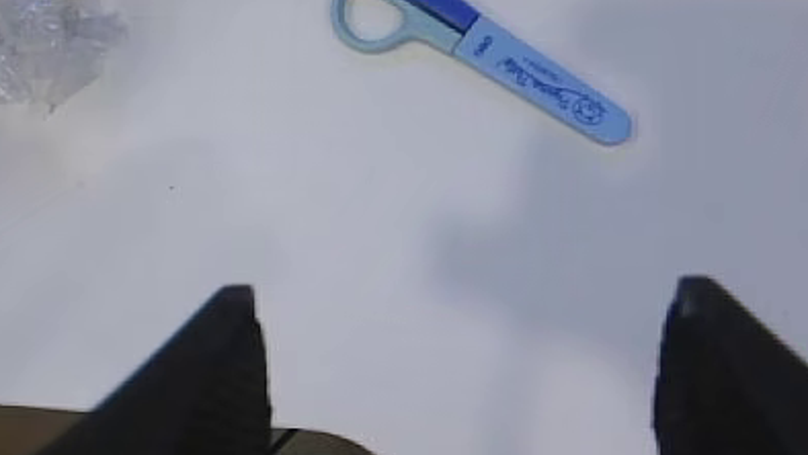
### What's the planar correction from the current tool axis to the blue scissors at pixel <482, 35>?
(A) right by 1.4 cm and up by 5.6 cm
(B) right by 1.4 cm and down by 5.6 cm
B

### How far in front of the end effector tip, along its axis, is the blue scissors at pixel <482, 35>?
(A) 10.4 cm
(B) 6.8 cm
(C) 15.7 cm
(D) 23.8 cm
D

